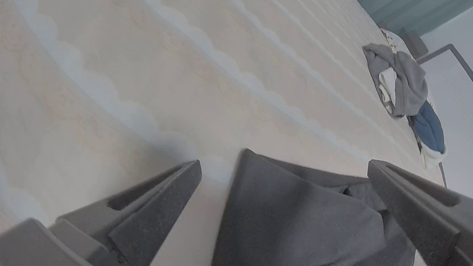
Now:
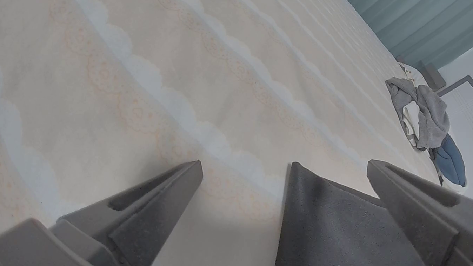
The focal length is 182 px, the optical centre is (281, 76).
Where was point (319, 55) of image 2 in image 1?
[280, 20]
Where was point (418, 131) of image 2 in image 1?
[394, 97]
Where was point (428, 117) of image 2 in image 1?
[405, 84]
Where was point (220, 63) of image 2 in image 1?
[150, 37]
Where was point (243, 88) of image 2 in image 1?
[176, 62]
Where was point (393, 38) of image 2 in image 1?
[375, 3]
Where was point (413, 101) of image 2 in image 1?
[390, 68]
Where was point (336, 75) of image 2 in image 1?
[300, 41]
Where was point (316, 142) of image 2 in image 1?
[266, 115]
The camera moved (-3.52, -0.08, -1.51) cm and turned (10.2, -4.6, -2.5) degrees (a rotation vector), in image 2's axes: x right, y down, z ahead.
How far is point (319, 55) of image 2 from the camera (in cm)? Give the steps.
In image 1: (280, 20)
Lens distortion: small
Without the rotation = (280, 20) rotated by (-10.2, 4.6, 2.5) degrees = (296, 54)
Shift in x = 296 - 319 = -23 px
Pixels from centre = 296 - 281 = 15 px
Depth = (focal length * move right - pixels from centre * move ahead) / shift = (182 * (-3.52) - 15 * (-1.51)) / (-23) = (-640.64 - (-22.65)) / (-23) = -617.99 / (-23) = 26.9 cm
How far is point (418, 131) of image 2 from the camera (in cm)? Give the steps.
In image 1: (394, 97)
Lens distortion: too large to triangulate
Estimated depth ≈ 38.2 cm
